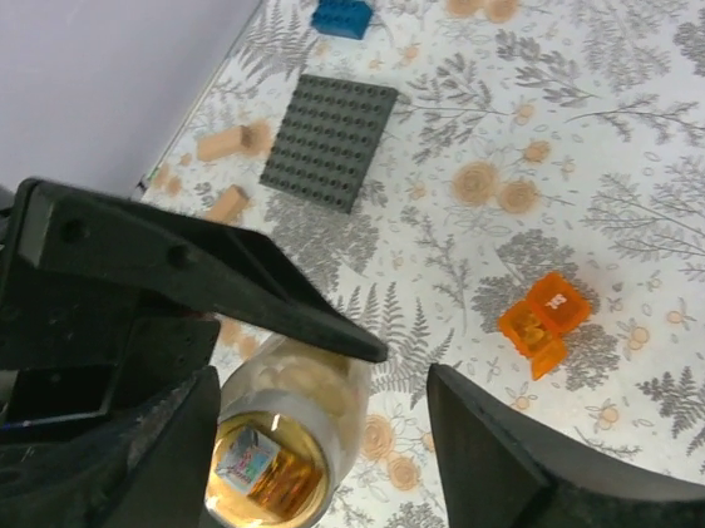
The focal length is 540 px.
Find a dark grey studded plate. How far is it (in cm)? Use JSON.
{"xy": [338, 113], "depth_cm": 55.3}
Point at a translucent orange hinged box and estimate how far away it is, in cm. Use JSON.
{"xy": [545, 316], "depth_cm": 39.5}
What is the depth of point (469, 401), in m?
0.110
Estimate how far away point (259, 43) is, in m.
0.649
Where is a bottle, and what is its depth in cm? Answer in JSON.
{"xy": [296, 391], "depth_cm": 16.3}
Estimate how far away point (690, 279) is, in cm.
36.6
